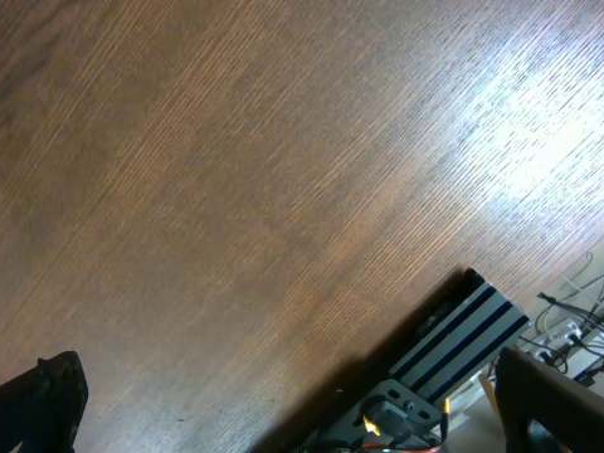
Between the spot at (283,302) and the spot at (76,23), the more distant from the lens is the spot at (283,302).
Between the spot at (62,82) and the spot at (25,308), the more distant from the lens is the spot at (25,308).
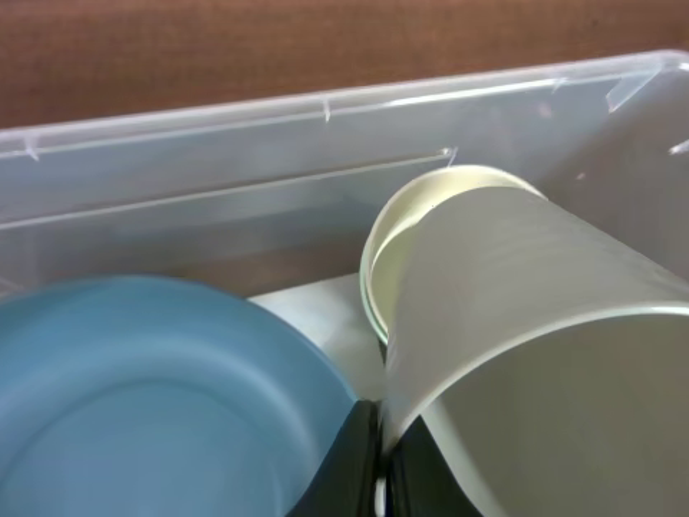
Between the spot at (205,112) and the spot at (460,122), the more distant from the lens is the spot at (460,122).
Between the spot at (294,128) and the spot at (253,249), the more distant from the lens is the spot at (253,249).
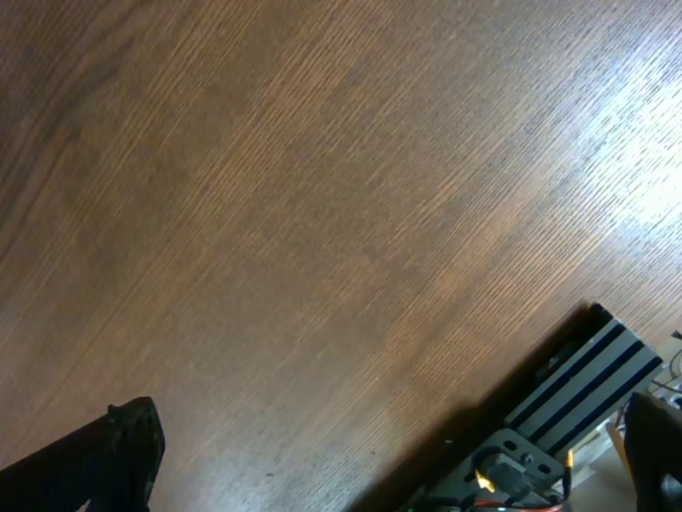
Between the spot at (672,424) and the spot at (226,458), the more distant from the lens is the spot at (226,458).
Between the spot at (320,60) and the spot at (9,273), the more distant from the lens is the spot at (9,273).
